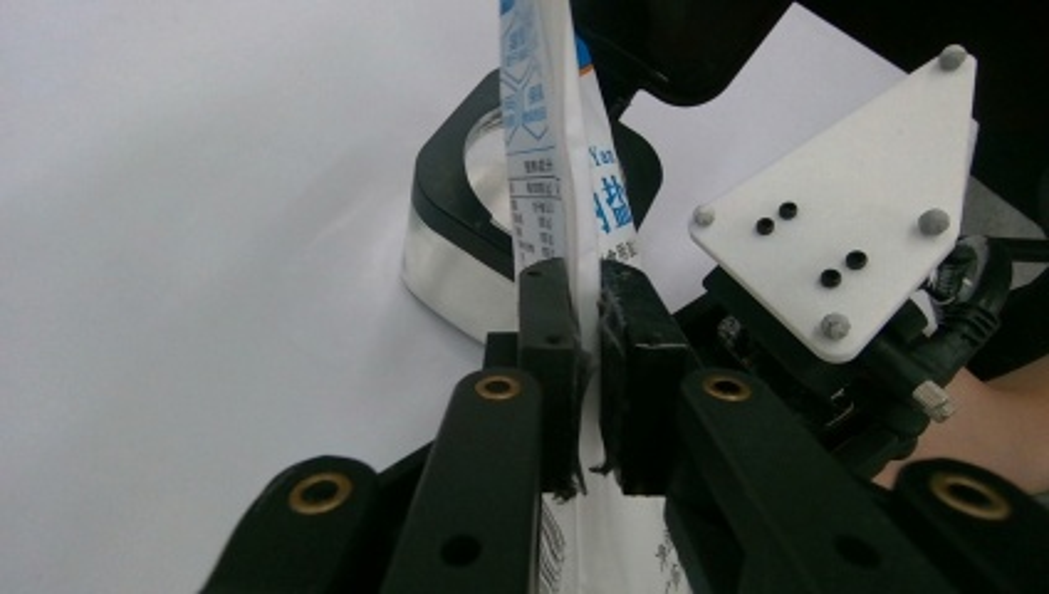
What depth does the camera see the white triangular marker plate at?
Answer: 12.1 centimetres.
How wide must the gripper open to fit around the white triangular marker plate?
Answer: 4.0 centimetres.
